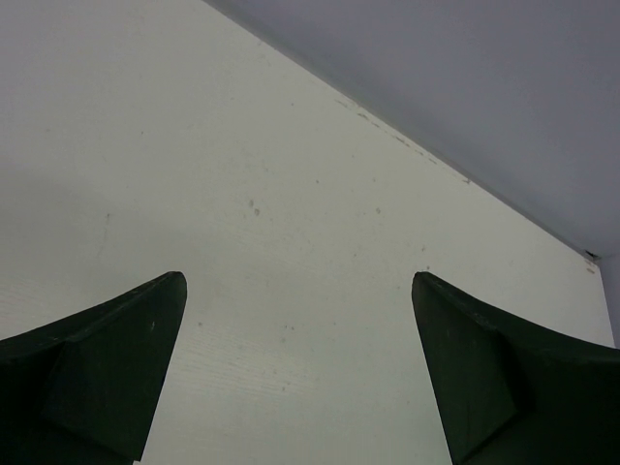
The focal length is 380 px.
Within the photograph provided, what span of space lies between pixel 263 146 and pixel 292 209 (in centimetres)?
8.3

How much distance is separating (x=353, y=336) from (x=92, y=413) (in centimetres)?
35.6

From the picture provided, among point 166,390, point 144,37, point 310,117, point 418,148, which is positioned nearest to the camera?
point 166,390

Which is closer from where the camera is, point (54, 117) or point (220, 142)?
point (54, 117)

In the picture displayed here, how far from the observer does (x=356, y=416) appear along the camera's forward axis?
1.284 ft

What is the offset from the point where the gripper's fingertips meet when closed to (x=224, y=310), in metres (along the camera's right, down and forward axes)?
(-0.078, 0.046, 0.207)

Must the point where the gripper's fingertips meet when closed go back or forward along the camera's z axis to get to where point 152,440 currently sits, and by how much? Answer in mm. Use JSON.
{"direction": "forward", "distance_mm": 142}

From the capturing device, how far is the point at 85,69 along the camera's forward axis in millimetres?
363

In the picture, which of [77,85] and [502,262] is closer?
[77,85]

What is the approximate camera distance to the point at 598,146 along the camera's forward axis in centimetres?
60.5

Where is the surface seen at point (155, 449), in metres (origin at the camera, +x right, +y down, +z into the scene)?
(-0.124, 0.166, 0.289)

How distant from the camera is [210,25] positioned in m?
0.467

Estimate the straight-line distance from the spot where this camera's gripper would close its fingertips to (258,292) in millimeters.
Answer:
239

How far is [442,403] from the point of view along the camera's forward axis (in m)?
0.117

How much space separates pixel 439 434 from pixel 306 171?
0.355 metres

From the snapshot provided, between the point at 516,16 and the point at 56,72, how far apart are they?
0.514 meters

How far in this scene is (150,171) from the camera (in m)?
0.363

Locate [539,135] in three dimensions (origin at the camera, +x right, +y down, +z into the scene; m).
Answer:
(0.361, -0.163, 0.607)

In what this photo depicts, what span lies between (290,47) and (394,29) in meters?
0.146

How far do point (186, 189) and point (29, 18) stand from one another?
0.692ft

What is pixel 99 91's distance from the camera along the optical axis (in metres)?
0.362

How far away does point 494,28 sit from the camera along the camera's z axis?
1.559 feet

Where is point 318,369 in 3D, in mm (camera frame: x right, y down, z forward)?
(2, 137, 386)

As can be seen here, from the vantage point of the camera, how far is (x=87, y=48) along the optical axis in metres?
0.371

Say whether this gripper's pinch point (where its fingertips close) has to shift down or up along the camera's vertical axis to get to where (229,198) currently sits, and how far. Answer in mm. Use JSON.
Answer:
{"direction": "up", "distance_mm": 64}

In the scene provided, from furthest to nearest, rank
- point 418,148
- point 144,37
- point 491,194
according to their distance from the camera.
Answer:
point 491,194 → point 418,148 → point 144,37
